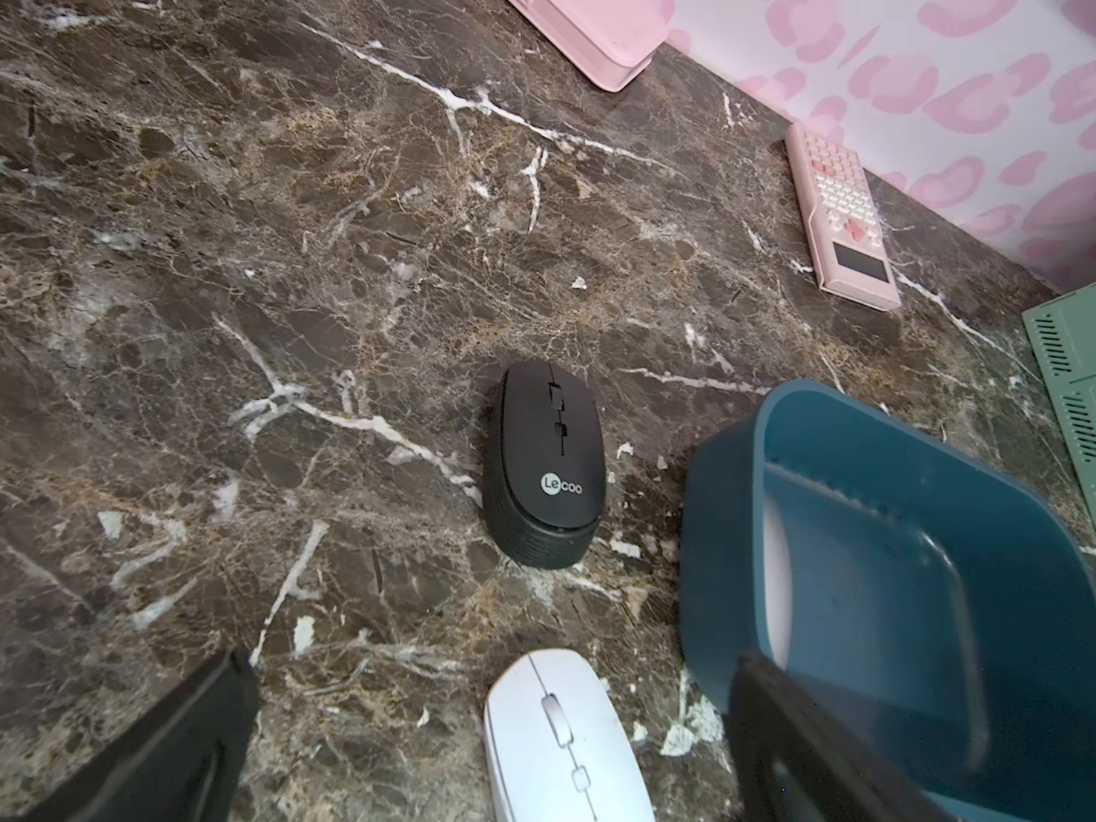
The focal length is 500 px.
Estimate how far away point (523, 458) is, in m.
0.227
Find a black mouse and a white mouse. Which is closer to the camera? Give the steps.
Black mouse: at (545, 470), depth ≈ 22.5 cm
White mouse: at (565, 776), depth ≈ 18.7 cm
Comparison: 18.7 < 22.5
Closer: white mouse
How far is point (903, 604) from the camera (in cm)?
30.8
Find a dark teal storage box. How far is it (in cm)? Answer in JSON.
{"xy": [951, 646], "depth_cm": 31.0}
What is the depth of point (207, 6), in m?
0.288
